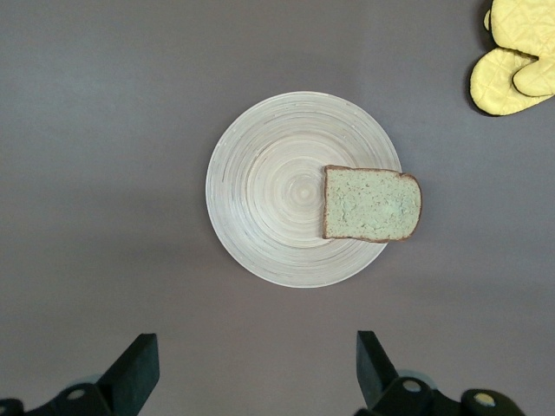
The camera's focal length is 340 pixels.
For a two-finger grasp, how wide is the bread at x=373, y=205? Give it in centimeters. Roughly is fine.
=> 14
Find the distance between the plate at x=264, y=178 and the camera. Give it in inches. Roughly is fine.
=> 21
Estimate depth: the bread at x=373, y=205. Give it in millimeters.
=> 499
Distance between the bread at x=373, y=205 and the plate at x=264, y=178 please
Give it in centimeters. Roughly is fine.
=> 17
